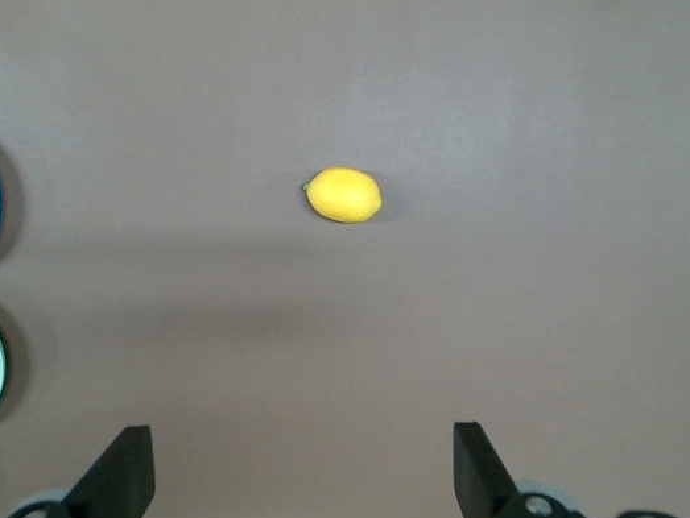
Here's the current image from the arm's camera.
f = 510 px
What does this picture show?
A yellow lemon rests on a plain greyish surface in front of a robot gripper's two open dark fingers.

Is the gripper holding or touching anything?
No, the gripper's fingers are open and not touching anything.

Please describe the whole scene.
A single yellow lemon sits on a plain, slightly shiny grey-beige surface, a little above the middle of the view. Two dark gripper fingers reach in from the bottom edge, spread apart. At the left edge, small parts of two objects with bluish or greenish rims are just visible, along with their shadows.

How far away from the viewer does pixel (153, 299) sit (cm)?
64.1 centimetres

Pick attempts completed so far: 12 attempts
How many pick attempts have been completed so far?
12 attempts

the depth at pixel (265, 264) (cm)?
63.4 centimetres

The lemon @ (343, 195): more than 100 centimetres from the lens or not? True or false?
false

